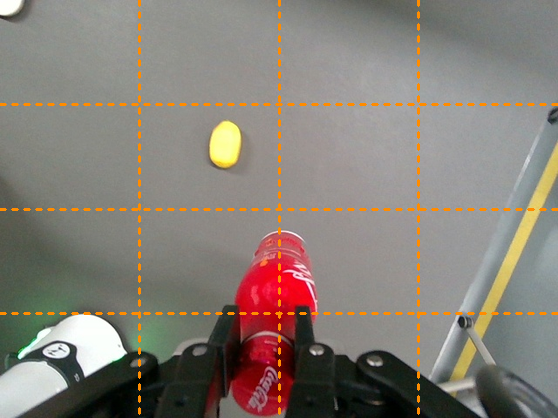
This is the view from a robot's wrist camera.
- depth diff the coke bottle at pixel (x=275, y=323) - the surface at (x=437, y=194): -48.4cm
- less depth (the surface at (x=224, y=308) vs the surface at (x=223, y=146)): the surface at (x=224, y=308)
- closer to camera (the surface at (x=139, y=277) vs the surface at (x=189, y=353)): the surface at (x=189, y=353)
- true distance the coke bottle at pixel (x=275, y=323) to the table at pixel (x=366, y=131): 53.4cm
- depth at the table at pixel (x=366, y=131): 62.6cm
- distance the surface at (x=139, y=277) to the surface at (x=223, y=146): 30.9cm
